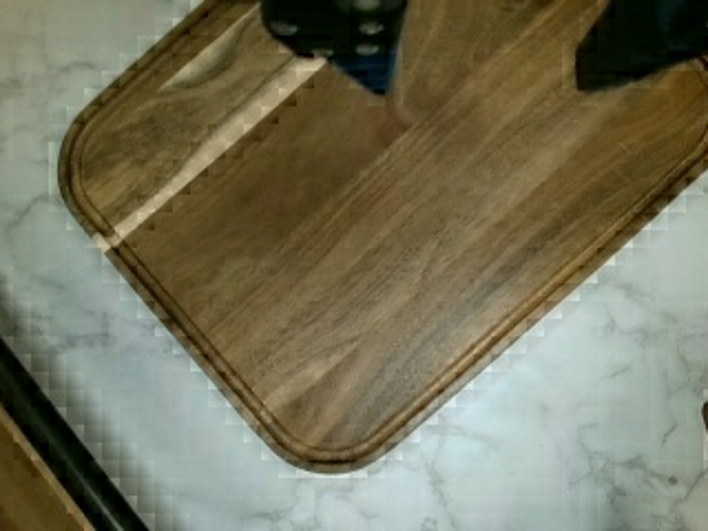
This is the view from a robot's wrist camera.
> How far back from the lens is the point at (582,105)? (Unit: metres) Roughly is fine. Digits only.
0.46
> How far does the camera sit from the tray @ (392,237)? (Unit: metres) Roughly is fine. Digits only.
0.45
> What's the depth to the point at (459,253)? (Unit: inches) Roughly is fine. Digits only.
18
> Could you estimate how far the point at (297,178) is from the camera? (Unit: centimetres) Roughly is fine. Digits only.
46
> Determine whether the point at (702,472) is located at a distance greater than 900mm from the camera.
No
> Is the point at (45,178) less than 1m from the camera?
Yes
